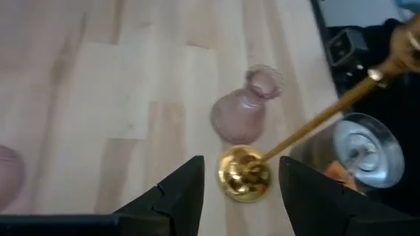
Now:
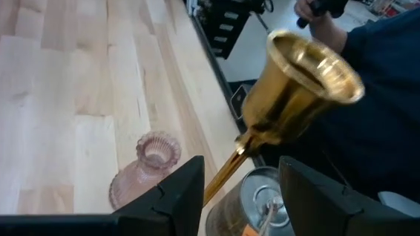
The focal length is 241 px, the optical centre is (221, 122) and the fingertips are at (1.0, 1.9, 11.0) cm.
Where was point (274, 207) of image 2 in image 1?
[364, 152]
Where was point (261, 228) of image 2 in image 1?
[349, 167]
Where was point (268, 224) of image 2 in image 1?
[357, 165]
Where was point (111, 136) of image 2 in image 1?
[214, 67]
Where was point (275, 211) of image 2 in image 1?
[364, 156]
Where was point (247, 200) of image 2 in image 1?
[339, 140]
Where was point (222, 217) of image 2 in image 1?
[310, 151]
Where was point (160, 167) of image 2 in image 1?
[265, 96]
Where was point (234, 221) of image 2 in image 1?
[322, 156]
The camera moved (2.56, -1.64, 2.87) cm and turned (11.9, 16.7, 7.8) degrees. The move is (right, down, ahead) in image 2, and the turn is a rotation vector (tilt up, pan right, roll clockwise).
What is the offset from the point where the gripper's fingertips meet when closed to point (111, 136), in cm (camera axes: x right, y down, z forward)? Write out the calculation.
Same point in image 1: (214, 67)
Lens distortion: small
Without the rotation = (214, 67) rotated by (-11.9, -16.7, -7.8) degrees = (138, 123)
Parallax in x = 138 - 111 = 27 px
Pixels from centre = 138 - 221 = -83 px
Depth = (focal length × move right - pixels from centre × move ahead) / parallax = (241 × 2.56 - (-83) × 2.87) / 27 = (616.96 - (-238.21)) / 27 = 855.17 / 27 = 31.7 cm
Right of the camera = (x - centre x) × depth / focal length = (111 - 221) × 31.7 / 241 = -14.5 cm
Down from the camera = (y - centre y) × depth / focal length = (136 - 122) × 31.7 / 241 = 1.8 cm
From the fingertips = (right, down, depth) - fingertips = (-14.5, 1.8, 31.7) - (1.0, 1.9, 11.0) = (-15.5, -0.1, 20.7) cm
Between the fingers? no
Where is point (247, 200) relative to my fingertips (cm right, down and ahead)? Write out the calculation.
Same point in image 1: (339, 140)
Lens distortion: small
Without the rotation = (339, 140) rotated by (-11.9, -16.7, -7.8) degrees = (268, 177)
Parallax in y = 177 - 200 = -23 px
Pixels from centre = 177 - 122 = 55 px
Depth = (focal length × move down - pixels from centre × move ahead) / parallax = (241 × (-1.64) - 55 × 2.87) / (-23) = (-395.24 - 157.85) / (-23) = -553.09 / (-23) = 24.0 cm
Right of the camera = (x - centre x) × depth / focal length = (247 - 221) × 24.0 / 241 = 2.6 cm
Down from the camera = (y - centre y) × depth / focal length = (200 - 122) × 24.0 / 241 = 7.8 cm
From the fingertips = (right, down, depth) - fingertips = (2.6, 7.8, 24.0) - (1.0, 1.9, 11.0) = (1.6, 5.9, 13.0) cm
Between the fingers? no
